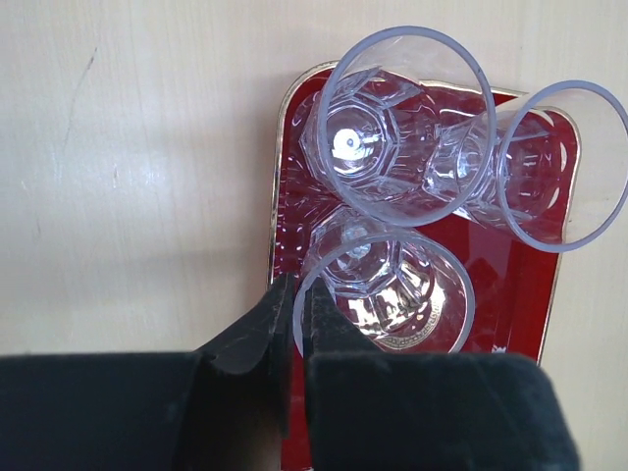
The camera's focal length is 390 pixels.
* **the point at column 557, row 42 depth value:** 210 mm
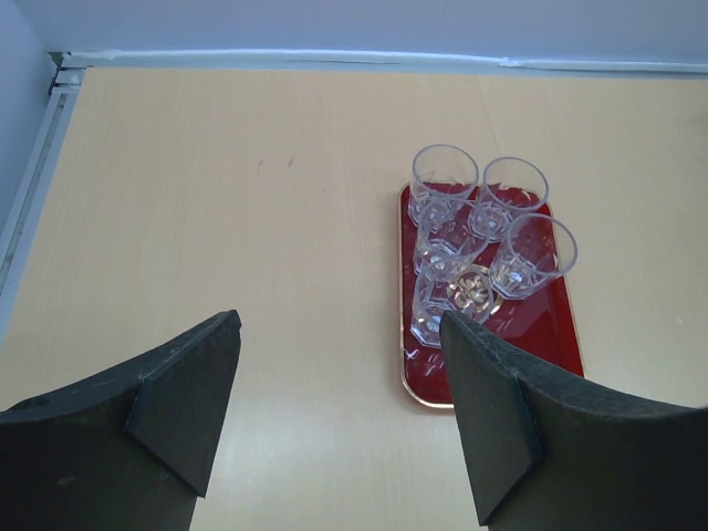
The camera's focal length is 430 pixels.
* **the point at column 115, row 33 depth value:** 547 mm
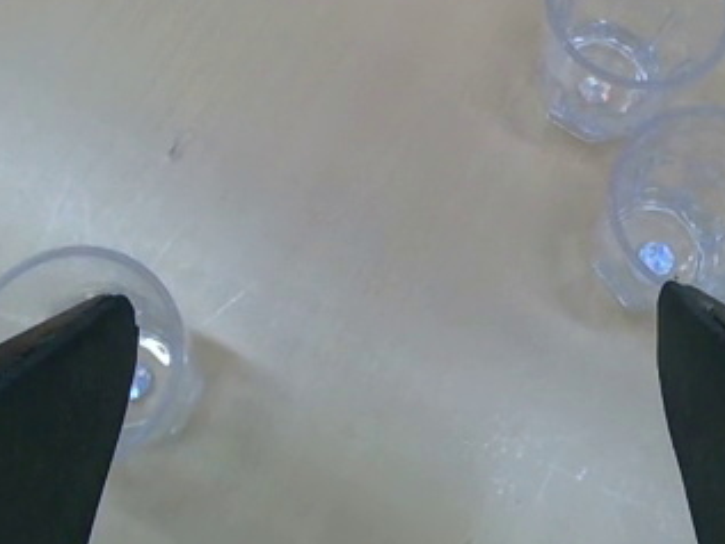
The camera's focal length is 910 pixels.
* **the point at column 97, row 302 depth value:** 140 mm
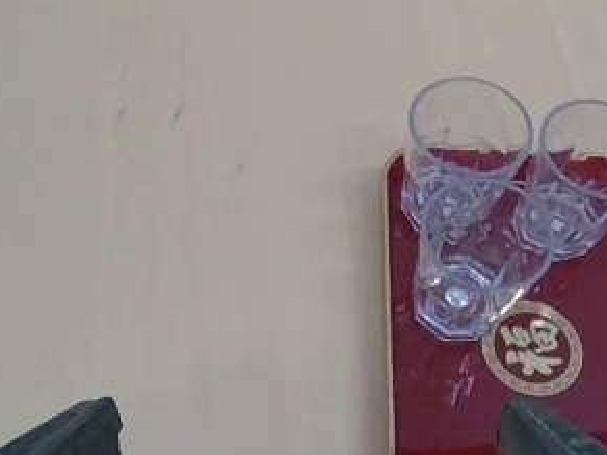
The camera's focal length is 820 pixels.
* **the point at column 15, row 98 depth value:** 496 mm
